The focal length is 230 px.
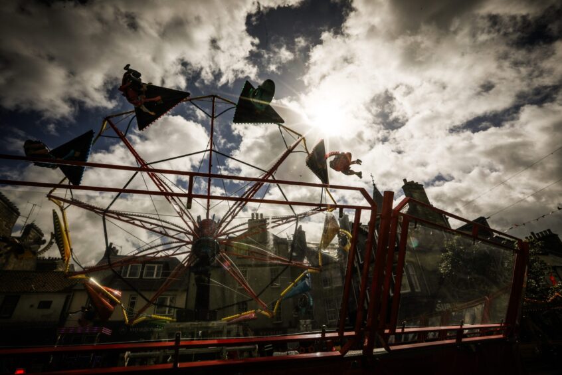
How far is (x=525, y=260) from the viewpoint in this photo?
6.14 m

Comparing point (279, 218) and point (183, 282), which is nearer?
point (279, 218)

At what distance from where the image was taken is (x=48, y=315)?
25938mm

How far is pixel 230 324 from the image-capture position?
620 inches

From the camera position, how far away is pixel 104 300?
9.70 metres

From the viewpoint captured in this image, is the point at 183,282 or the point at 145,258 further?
the point at 183,282

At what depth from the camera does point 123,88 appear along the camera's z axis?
7.35 m

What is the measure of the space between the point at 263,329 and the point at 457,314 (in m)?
27.1

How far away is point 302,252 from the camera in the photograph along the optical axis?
3056 cm

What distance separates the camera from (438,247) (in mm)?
5598

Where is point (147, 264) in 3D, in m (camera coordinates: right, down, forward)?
(-17.85, 10.32, 30.17)

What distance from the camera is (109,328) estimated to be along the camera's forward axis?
24562 millimetres

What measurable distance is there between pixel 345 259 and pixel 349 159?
24.6m

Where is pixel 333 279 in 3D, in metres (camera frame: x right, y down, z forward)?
(7.06, 12.30, 30.25)

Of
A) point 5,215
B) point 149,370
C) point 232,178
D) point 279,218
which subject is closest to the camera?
point 149,370

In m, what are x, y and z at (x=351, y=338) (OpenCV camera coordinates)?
(1.15, 2.45, 3.67)

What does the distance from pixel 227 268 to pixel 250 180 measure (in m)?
8.71

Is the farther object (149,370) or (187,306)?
(187,306)

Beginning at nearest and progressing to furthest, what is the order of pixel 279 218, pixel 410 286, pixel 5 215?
pixel 279 218 < pixel 410 286 < pixel 5 215

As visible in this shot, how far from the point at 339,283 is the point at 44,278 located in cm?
3718

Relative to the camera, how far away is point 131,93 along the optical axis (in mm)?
7613

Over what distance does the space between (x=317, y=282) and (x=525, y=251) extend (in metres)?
27.3

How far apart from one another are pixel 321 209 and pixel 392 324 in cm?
307
